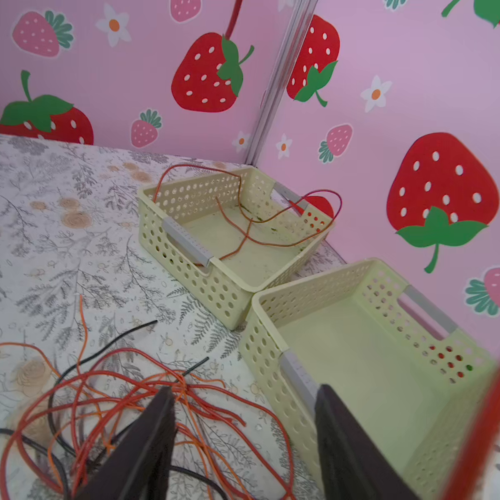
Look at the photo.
Quick one: lateral offset from the jaws to the green basket at (187, 235)? Answer in centimeters.

6.6 centimetres to the left

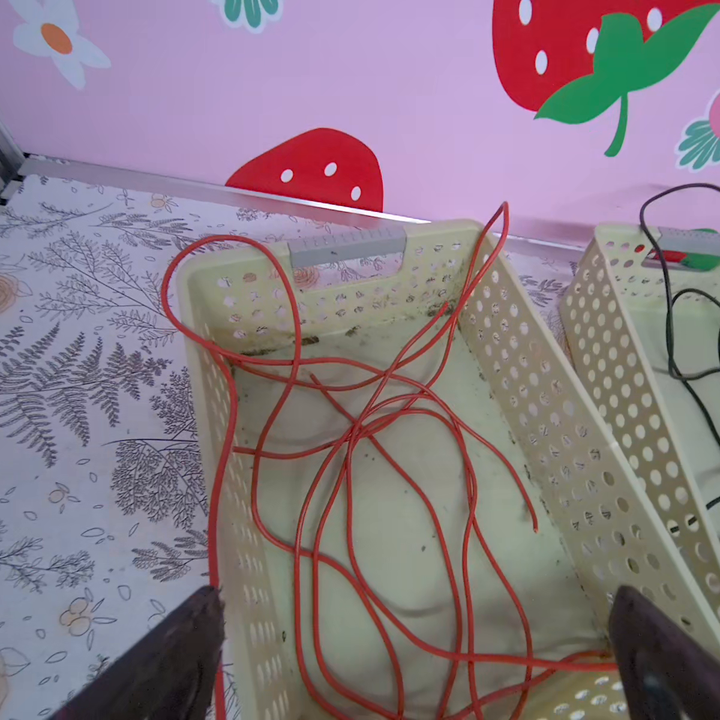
Quick one: lateral offset from the jaws to the white basket at (601, 546)? Answer in centimeters.

11.8 centimetres to the right

